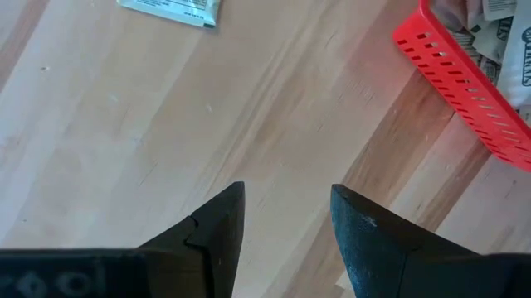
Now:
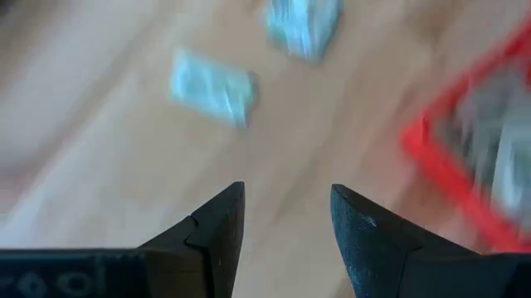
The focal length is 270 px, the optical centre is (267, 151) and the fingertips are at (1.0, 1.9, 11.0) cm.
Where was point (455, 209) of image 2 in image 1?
[455, 112]
